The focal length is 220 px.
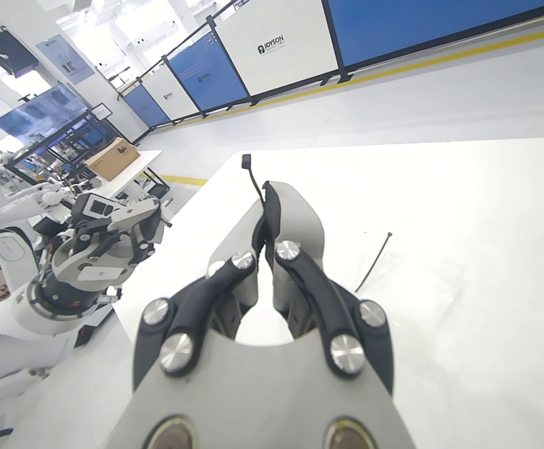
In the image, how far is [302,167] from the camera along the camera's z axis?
0.54m

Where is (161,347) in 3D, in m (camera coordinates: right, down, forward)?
(-0.031, 0.034, 0.068)

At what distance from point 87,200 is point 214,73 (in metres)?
3.19

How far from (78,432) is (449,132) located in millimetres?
2423

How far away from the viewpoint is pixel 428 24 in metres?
1.39

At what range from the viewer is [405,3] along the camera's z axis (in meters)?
1.35

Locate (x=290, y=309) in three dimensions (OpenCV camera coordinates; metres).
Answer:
(0.008, 0.034, 0.095)

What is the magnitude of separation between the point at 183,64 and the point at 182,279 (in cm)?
350.3

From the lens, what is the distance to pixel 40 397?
57.75 inches

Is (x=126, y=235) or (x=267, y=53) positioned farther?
(x=267, y=53)

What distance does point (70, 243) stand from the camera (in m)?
0.26

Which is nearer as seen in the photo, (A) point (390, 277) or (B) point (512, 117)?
(A) point (390, 277)

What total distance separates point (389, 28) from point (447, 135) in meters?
1.14

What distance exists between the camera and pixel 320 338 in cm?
6.6

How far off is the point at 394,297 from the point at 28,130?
14.938ft

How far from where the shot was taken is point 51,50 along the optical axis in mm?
3006

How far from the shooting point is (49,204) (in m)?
1.18

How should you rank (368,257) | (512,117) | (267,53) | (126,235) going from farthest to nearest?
1. (267,53)
2. (512,117)
3. (368,257)
4. (126,235)

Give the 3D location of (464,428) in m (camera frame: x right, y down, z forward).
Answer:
(0.166, 0.173, 0.204)

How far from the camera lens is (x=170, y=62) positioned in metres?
2.93

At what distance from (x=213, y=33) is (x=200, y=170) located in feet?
5.24

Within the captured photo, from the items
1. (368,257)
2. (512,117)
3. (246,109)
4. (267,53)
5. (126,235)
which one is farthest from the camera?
(246,109)

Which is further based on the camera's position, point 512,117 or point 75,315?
point 512,117
